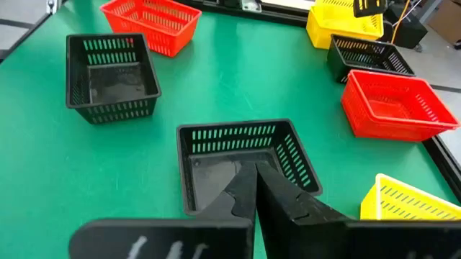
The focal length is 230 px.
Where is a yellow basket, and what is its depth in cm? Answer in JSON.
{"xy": [332, 20], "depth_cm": 59.0}
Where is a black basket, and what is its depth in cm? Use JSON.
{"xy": [112, 89], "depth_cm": 35.5}
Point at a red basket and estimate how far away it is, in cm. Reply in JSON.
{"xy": [396, 110], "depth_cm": 43.6}
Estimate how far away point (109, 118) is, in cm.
31.0
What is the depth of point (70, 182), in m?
0.264
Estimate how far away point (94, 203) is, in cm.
25.4
